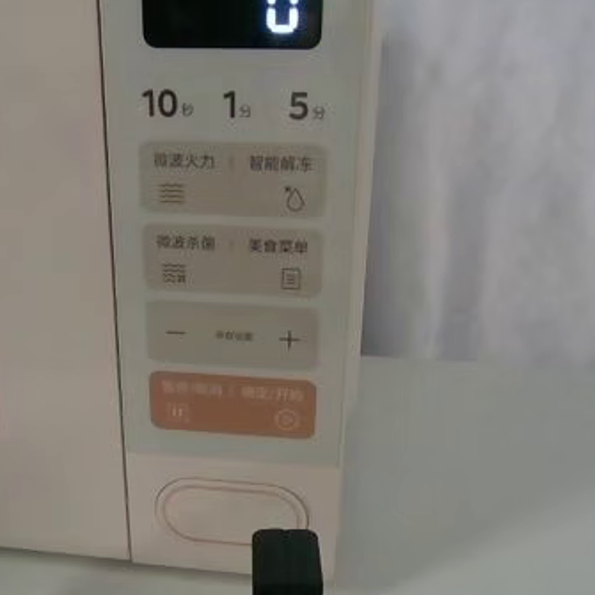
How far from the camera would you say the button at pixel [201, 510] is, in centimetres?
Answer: 27.0cm.
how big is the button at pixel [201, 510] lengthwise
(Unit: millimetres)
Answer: 58mm.
